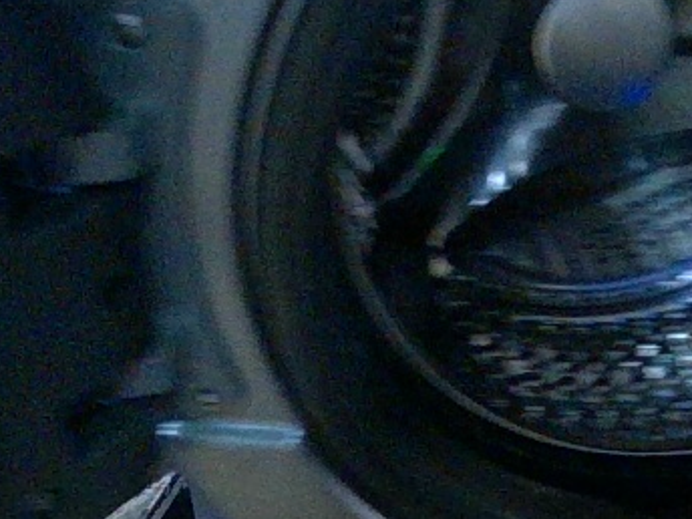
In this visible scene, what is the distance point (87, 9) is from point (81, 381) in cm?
11.8

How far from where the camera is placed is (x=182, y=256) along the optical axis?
12.06 inches

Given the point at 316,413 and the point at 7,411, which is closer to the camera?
the point at 7,411

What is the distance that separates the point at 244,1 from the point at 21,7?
2.54 inches

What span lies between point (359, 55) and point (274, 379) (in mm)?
136

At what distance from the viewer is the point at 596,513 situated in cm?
40.0

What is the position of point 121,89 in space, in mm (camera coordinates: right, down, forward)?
(-72, -54, 278)

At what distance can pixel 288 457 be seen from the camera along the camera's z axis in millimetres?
350

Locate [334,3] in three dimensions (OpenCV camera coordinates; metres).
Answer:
(-0.003, -0.080, 0.266)

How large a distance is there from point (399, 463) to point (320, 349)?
0.07 m

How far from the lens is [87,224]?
0.874ft

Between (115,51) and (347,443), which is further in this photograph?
(347,443)

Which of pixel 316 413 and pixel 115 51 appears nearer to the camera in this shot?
pixel 115 51

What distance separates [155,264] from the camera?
30.3 centimetres

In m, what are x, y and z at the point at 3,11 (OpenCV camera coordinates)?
(-0.090, -0.065, 0.234)

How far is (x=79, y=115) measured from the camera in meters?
0.26

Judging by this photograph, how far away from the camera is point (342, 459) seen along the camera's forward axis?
1.160 feet

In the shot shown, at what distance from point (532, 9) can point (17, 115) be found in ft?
1.68

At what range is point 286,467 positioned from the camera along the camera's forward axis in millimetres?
353

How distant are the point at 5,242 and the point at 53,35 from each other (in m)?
0.06

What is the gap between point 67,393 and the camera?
27.0cm
